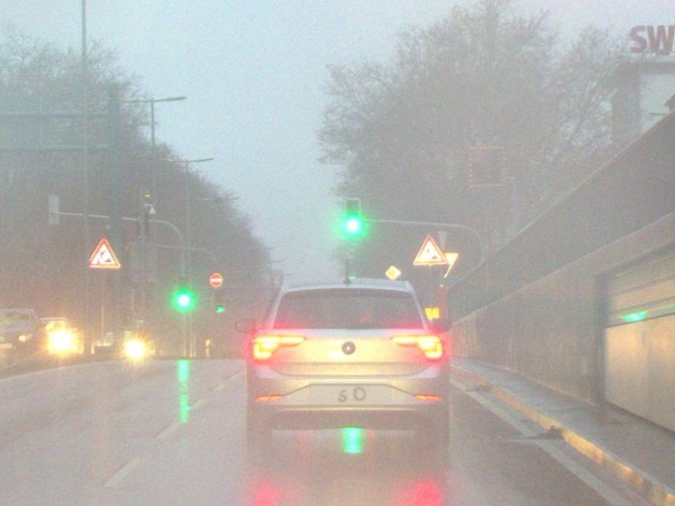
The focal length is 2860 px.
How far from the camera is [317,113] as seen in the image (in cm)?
7292

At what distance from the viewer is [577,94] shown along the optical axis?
7276 centimetres

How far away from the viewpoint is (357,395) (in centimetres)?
2269

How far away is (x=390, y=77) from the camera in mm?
72868

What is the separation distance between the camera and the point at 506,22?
238 ft

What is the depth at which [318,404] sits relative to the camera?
22662mm

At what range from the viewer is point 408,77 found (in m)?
72.8

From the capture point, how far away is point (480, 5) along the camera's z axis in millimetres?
72546
